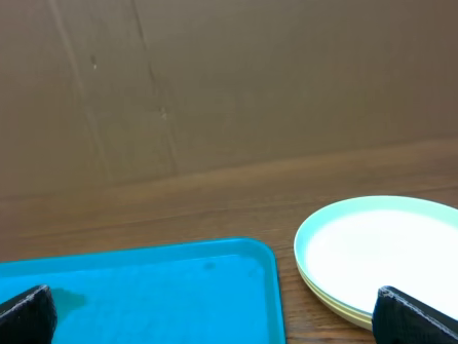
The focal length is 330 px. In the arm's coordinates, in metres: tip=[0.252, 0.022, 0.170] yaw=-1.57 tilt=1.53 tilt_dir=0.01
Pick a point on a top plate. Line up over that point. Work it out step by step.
Top plate: at (406, 250)
Going straight down, the gripper lands: below the image
Offset right in the image ≈ 0.167 m
Offset up in the image ≈ 0.206 m
Image right, in the arm's axes = (cos(yaw), sin(yaw)) = (cos(-1.57), sin(-1.57)) = (0.001, -1.000)
Image up, in the arm's axes = (-sin(yaw), cos(yaw)) = (1.000, 0.001)
Move = offset right × image right + offset up × image up = 0.167 × (0.001, -1.000) + 0.206 × (1.000, 0.001) = (0.206, -0.167) m
Target = tip + move = (0.252, 0.022) + (0.206, -0.167) = (0.458, -0.145) m
Distance to move = √(0.206² + (-0.167)²) = 0.265 m
Lined up to begin with (within 0.02 m)? 0.265 ≥ 0.02, so no
